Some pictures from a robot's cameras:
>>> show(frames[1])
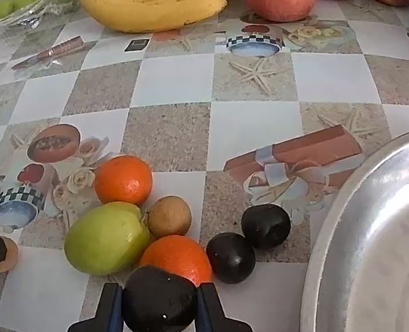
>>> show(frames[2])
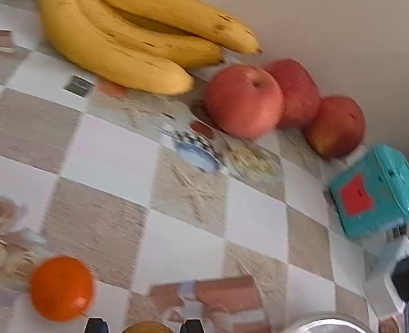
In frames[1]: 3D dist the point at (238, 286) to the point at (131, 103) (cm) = 17
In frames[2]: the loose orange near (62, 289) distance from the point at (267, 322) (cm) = 16
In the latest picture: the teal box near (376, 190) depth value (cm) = 33
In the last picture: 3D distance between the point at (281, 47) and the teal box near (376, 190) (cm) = 20
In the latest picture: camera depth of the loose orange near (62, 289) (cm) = 16
